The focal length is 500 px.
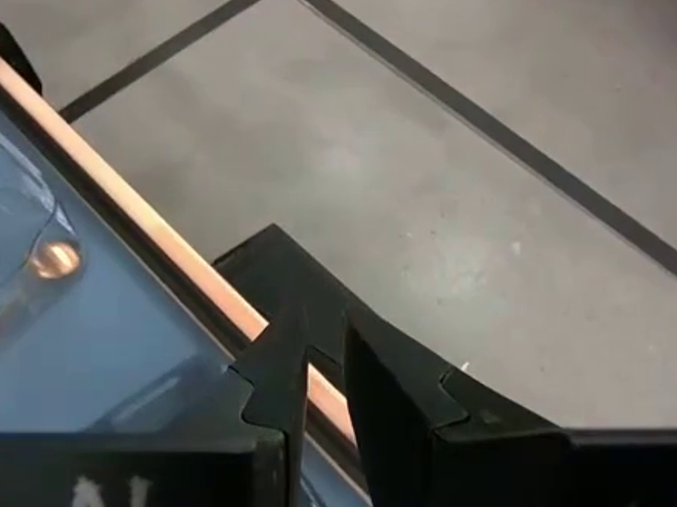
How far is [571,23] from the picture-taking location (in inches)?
72.79

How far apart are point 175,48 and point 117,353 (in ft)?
4.879

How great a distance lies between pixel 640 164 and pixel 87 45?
6.005ft

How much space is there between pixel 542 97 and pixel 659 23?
590mm

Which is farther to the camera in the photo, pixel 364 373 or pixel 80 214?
pixel 80 214

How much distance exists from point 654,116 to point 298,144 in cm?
115.5

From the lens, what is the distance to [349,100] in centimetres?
161.9

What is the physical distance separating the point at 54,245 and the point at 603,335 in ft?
4.449

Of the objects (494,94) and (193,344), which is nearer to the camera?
(193,344)

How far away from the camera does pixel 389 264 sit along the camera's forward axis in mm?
1405

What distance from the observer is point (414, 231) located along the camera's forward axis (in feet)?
4.768

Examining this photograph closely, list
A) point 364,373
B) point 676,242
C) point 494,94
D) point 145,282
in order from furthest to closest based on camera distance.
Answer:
point 494,94 > point 676,242 > point 145,282 > point 364,373

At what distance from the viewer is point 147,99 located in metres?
1.544

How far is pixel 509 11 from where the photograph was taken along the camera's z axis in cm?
185.1

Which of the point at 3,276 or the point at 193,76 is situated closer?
the point at 3,276

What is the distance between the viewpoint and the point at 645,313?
1.426m

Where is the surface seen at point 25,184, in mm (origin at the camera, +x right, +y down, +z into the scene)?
(-326, -72, 488)

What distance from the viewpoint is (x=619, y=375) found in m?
1.350

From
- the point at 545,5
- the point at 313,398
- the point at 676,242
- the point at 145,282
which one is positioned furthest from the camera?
the point at 545,5

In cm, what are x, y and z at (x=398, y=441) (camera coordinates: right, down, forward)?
(0.9, 2.8, 7.6)

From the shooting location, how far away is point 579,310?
1.410m

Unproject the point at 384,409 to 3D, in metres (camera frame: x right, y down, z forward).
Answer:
(0.007, 0.024, 0.081)

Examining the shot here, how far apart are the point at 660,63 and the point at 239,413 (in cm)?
216.3
